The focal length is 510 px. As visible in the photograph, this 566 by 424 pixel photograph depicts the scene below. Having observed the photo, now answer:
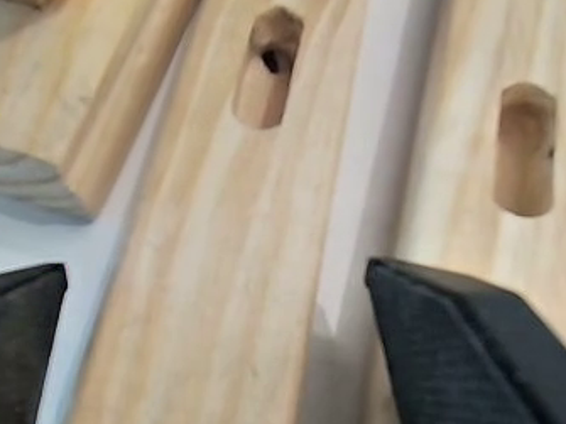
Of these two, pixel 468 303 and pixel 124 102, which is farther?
pixel 124 102

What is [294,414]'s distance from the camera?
0.092 metres

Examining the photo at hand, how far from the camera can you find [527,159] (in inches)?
5.03

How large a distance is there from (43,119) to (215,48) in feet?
0.147

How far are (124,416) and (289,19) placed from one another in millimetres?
100

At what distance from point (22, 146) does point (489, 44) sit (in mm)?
107

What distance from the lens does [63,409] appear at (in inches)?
3.85

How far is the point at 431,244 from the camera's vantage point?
0.359 feet

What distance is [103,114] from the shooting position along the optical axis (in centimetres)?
11.1

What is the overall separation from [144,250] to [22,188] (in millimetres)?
34

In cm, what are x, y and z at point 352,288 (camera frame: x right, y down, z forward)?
(1.5, 1.7, 11.7)

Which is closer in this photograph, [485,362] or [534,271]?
[485,362]

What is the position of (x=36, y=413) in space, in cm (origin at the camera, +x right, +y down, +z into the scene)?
(-4.2, 3.5, 8.0)

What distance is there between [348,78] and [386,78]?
0.84 inches

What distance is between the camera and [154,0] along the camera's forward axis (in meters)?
0.122

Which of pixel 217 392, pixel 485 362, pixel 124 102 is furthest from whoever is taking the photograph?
pixel 124 102

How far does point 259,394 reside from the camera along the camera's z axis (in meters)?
0.092

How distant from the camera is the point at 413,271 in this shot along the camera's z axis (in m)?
0.089

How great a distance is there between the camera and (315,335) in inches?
4.35

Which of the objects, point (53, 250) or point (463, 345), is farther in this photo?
point (53, 250)

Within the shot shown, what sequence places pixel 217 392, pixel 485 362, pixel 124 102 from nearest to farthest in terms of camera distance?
1. pixel 485 362
2. pixel 217 392
3. pixel 124 102

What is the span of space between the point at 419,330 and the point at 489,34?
8.4 centimetres

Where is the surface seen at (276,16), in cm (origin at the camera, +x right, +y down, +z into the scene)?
(-0.2, -4.8, 13.2)
